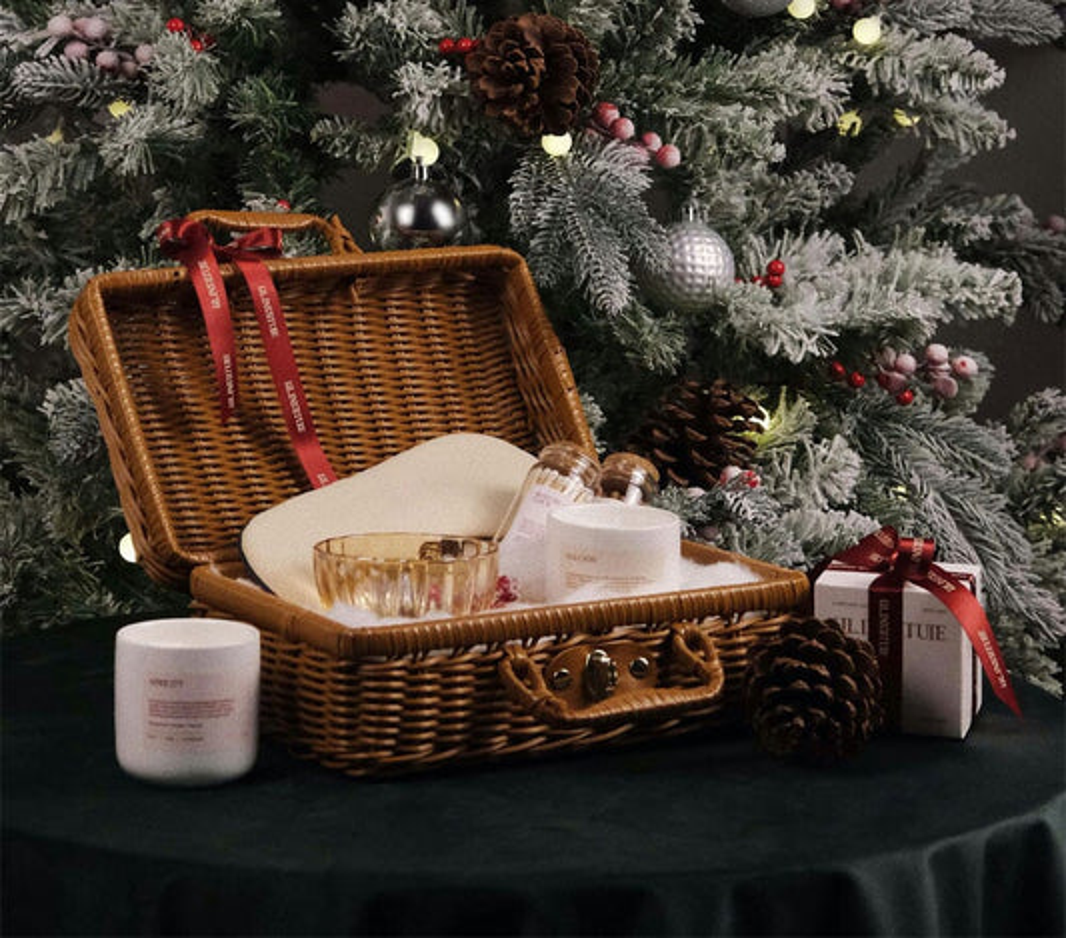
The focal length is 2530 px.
- please estimate depth for the amber glass bowl
- 1.42 meters.
- Tell me the distance from the viewpoint to the red ribbon on basket seen at (269, 323).
- Approximately 1.67 meters.
- Between the basket lid and the white gift box, what's closest to the camera?
- The white gift box is the nearer one.
- How long would a straight line from the white gift box seen at (913, 651) to the amber glass bowl seen at (407, 573) be?
- About 0.29 meters apart.
- Does the point at (735, 713) appear closer to the camera than the point at (969, 447) in this picture? Return a boolean.
- true
- Is the point at (999, 729) more distant from the camera than 3 meters? Return a boolean.
- false
- Given 1 meter, is the point at (449, 669) nearer the camera than that? Return a boolean.
- false
- How far is the red ribbon on basket seen at (269, 323) away from the basket lid seen at (351, 379)?
- About 0.08 meters, straight-line.
